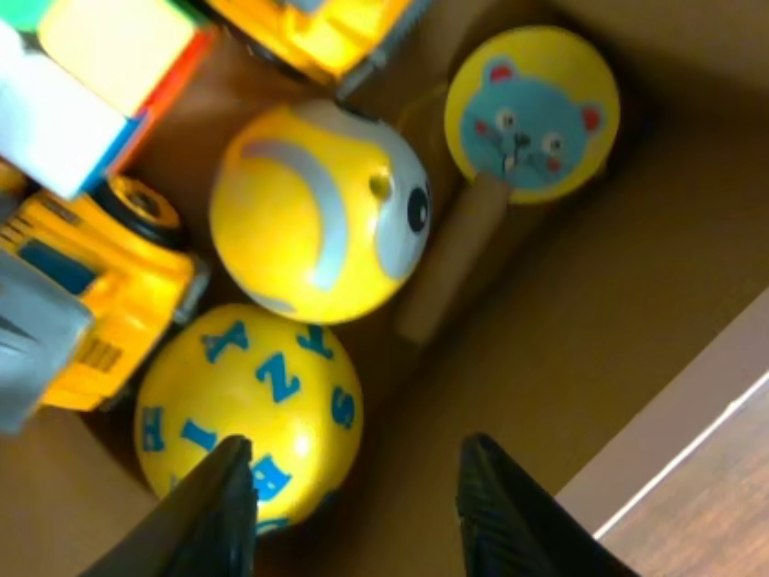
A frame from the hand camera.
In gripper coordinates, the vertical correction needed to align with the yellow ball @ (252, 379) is 0.9 inches down.
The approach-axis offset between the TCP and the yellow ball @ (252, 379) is 2.0 inches.
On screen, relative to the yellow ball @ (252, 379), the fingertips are lower.
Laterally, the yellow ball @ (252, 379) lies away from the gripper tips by 1.1 inches to the left.
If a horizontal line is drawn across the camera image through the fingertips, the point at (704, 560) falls below it.
